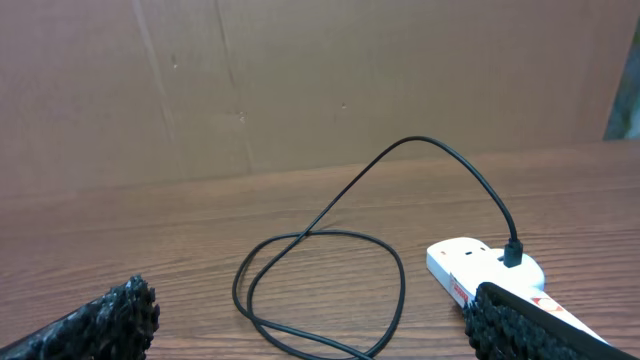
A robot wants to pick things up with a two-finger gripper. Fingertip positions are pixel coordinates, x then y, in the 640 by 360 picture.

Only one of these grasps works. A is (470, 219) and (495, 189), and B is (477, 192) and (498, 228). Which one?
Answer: A

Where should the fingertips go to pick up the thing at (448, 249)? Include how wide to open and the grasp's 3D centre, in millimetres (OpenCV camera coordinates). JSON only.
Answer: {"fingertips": [[451, 209], [524, 208]], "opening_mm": 63, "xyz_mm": [159, 28, 302]}

